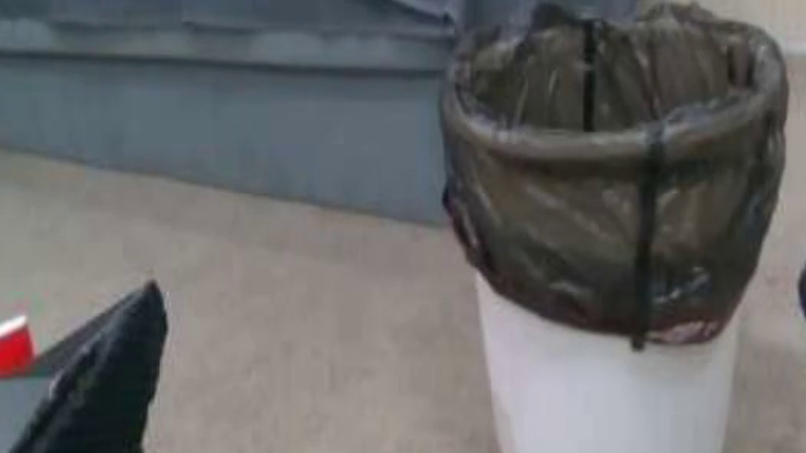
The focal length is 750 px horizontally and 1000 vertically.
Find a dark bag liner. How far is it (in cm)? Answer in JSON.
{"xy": [614, 149], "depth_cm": 46.9}
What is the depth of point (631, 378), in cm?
50.1
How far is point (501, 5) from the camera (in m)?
0.894
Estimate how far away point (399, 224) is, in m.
1.037
